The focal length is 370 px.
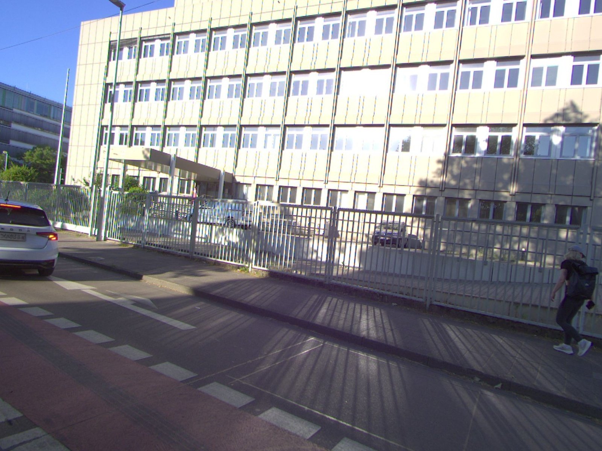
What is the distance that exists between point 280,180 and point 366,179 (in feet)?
25.6

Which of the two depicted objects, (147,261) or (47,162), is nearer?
(147,261)

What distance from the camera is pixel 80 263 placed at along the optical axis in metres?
10.2

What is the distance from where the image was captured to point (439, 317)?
7248mm

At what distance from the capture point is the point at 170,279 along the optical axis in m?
8.72

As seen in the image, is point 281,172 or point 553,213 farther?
point 281,172

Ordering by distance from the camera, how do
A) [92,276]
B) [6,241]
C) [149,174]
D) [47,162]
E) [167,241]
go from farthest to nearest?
1. [47,162]
2. [149,174]
3. [167,241]
4. [92,276]
5. [6,241]

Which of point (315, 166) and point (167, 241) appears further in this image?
point (315, 166)

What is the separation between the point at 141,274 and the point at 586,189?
88.7 feet

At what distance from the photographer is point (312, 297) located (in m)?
8.08

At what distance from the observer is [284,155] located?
33.3m

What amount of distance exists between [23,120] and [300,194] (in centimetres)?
7239

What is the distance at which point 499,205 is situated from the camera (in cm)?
2611

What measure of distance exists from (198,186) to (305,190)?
11026 mm

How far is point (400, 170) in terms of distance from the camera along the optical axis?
28.9m

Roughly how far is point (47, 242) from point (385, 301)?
22.6ft

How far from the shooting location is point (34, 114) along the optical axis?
3083 inches

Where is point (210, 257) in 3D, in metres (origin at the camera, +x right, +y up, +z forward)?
(-2.87, -0.98, 11.97)

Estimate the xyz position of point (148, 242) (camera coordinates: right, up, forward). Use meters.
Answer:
(-5.36, -0.60, 13.30)

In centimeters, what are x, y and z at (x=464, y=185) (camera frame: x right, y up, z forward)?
(1192, 279, 2675)

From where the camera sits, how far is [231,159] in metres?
35.7

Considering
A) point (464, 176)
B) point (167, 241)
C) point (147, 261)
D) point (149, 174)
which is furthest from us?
point (149, 174)

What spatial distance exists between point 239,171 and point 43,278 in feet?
92.3
